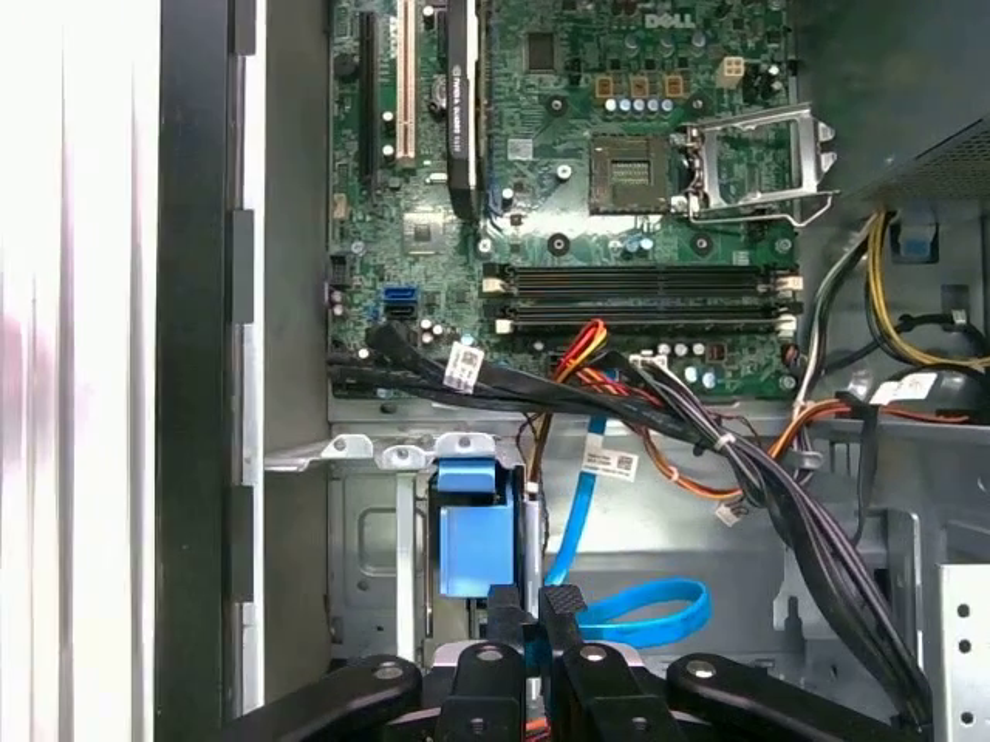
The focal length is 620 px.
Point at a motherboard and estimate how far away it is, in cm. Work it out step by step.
Location: (523, 192)
Edges: (331, 199), (768, 199)
Size in the image = 768 - 331 = 437 px
True size: about 22.2 cm
Distance = focal length * true size / size in the image = 620 * 22.2 / 437 = 31.5 cm
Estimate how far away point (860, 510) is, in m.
0.242
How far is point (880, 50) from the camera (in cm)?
26.1
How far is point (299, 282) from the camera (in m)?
0.265
